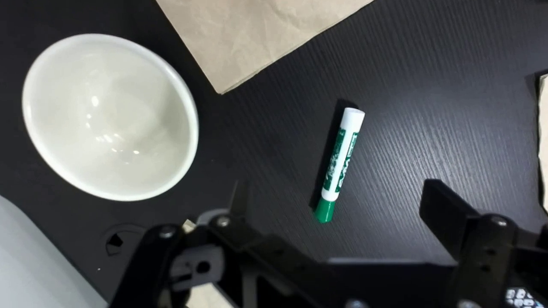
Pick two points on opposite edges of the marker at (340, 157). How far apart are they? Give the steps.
Physical size ≈ 12.0 cm
Edges: (321, 223), (355, 108)
Apparent size = sqrt((355 - 321)^2 + (223 - 108)^2) = 120 px
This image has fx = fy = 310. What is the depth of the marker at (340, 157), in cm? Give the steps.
Distance from the camera = focal length * physical size / apparent size = 310 * 12.0 / 120 = 31.0 cm
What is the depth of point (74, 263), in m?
0.353
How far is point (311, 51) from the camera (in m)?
0.270
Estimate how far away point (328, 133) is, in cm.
29.7
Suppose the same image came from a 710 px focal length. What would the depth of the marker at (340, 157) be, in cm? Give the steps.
Distance from the camera = focal length * physical size / apparent size = 710 * 12.0 / 120 = 71.0 cm
